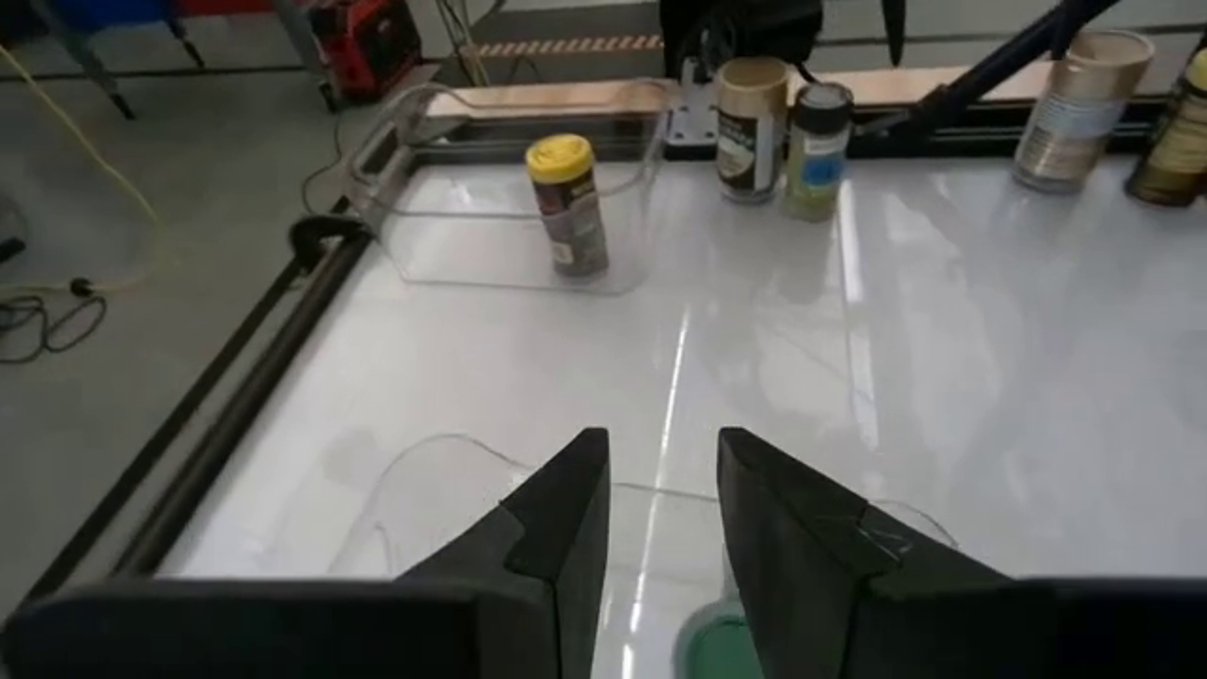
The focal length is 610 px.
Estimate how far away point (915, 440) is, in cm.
38.3
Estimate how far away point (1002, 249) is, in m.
0.482
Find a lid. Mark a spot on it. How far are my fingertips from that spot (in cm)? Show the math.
Where the fingertips would meet: pixel (665, 452), depth ≈ 11.0 cm
Lid: pixel (823, 106), depth ≈ 46.5 cm
Forward = object depth - fingertip depth = 46.5 - 11.0 = 35.5 cm
Right of the fingertips ≈ 15.4 cm
Down from the fingertips ≈ -20.2 cm
Total distance = √(forward² + right² + down²) = √(35.5² + 15.4² + (-20.2)²) = 43.7 cm
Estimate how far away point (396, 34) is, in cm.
290.1
